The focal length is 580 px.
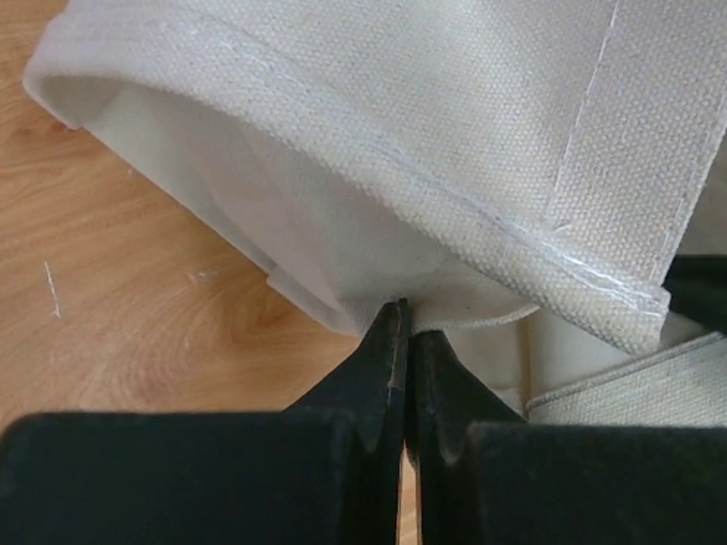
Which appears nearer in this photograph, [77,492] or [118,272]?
[77,492]

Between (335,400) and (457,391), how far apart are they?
0.064ft

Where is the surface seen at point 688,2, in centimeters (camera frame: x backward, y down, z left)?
(-8.3, -4.2, -5.1)

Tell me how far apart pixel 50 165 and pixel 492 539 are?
0.237m

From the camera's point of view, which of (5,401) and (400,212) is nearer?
(400,212)

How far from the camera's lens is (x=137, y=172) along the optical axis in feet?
0.765

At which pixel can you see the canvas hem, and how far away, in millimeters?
(403, 178), 86 millimeters

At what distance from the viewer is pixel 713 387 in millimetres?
132

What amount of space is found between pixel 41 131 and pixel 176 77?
0.169 meters

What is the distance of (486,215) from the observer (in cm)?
8.7

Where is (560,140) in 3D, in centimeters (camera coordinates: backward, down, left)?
(-9.0, -2.1, -3.2)

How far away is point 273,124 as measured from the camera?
0.084m

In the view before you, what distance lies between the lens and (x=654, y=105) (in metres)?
0.086

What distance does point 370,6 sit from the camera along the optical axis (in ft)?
0.303

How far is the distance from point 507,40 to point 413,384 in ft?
0.199

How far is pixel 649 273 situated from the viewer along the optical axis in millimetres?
86

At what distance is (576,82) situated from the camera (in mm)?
90
